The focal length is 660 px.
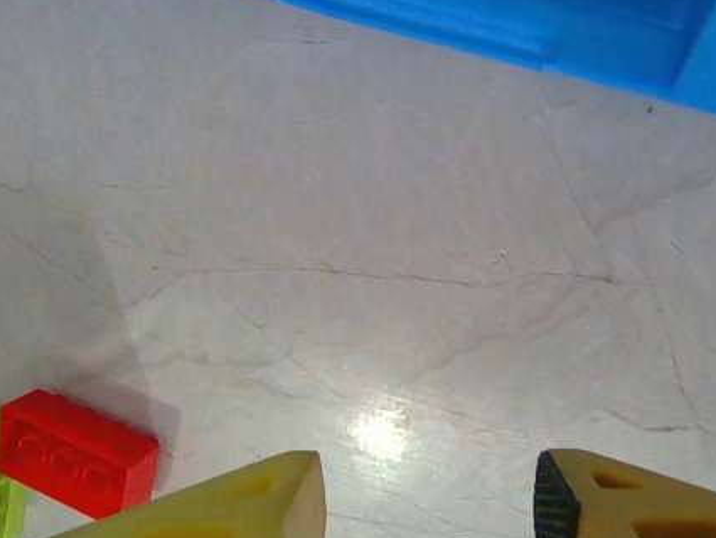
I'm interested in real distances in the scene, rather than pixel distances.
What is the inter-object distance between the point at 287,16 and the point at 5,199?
0.15 metres

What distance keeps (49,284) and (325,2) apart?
18.8 centimetres

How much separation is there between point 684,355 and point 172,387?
0.20m

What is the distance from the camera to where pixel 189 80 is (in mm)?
246

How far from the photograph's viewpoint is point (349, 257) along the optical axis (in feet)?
0.78

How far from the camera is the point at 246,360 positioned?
0.870 feet

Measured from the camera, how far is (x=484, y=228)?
21.8cm

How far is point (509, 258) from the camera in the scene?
8.57 inches

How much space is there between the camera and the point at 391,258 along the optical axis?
9.18 inches

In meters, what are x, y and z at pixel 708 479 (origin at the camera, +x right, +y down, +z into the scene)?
(0.116, 0.070, 0.211)

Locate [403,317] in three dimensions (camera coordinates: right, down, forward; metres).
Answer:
(0.017, 0.017, 0.237)

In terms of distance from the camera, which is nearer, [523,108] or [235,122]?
[523,108]

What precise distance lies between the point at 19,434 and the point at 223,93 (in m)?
0.17

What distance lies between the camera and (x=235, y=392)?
0.27 metres

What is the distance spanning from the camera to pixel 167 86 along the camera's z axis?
24.9 cm

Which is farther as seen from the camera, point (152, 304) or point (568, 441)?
point (152, 304)

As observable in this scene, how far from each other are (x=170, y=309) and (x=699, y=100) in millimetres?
208

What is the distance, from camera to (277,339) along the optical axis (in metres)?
0.26

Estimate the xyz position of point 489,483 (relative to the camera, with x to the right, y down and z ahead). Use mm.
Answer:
(48, 77, 240)

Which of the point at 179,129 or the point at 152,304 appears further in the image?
the point at 152,304

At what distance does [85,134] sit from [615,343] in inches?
8.42

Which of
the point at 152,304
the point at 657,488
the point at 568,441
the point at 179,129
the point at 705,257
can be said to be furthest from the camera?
the point at 152,304

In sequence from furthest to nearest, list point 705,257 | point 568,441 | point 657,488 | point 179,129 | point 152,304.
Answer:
point 152,304 > point 179,129 > point 568,441 > point 705,257 > point 657,488
